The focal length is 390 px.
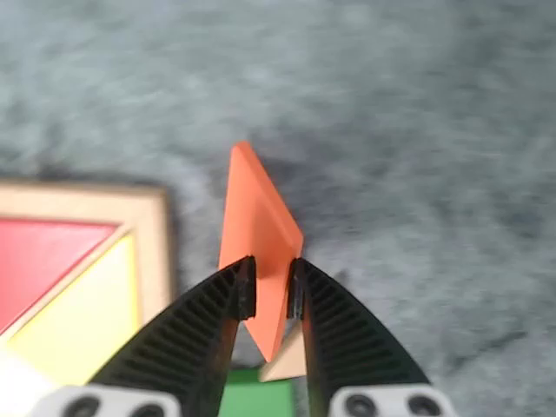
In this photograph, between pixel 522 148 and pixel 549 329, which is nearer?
pixel 522 148

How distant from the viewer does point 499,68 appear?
0.110m

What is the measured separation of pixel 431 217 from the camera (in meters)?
0.126

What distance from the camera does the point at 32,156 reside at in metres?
0.125

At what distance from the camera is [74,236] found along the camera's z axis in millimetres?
125

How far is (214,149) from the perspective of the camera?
122 millimetres

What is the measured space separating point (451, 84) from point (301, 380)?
11.6cm

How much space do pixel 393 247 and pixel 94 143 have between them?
0.101 meters

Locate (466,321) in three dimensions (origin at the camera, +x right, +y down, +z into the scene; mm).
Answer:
(68, 41, 139)

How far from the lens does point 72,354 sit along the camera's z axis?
146 mm

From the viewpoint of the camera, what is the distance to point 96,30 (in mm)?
112

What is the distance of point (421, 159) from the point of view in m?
0.120

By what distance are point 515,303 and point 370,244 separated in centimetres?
5.5

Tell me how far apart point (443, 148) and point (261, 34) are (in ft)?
0.206

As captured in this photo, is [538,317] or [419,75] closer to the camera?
[419,75]

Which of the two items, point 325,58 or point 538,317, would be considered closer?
point 325,58

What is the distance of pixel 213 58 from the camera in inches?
4.45

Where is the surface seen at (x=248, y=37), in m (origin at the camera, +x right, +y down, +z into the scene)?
(-0.007, -0.046, 0.111)

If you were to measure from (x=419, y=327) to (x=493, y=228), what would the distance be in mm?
43

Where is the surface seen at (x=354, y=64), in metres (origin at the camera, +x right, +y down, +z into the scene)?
(0.023, -0.039, 0.112)

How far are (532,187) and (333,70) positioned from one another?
0.070m
